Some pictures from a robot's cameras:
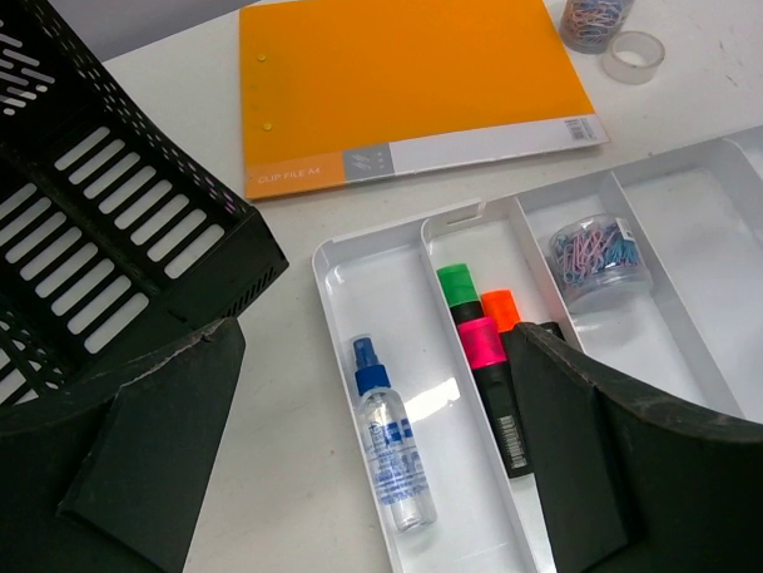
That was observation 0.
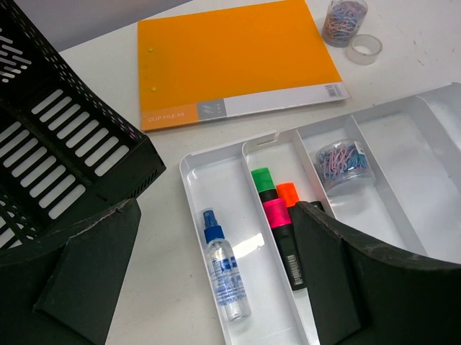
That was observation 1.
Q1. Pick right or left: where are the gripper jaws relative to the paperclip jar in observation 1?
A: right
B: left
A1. B

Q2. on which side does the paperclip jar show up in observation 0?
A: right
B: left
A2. A

